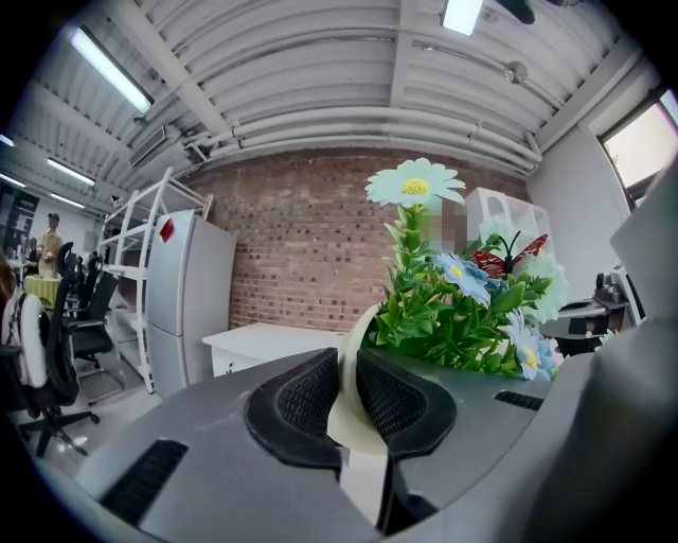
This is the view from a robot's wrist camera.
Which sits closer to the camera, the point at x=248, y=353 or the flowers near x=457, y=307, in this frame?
The flowers near x=457, y=307

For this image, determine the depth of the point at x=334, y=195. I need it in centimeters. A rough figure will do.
136 cm

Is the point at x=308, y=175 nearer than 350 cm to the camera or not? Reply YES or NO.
YES

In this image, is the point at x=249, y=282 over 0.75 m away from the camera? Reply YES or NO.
YES

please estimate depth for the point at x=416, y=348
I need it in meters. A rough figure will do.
0.11 m

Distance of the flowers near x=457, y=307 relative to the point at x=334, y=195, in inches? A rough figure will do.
57 in

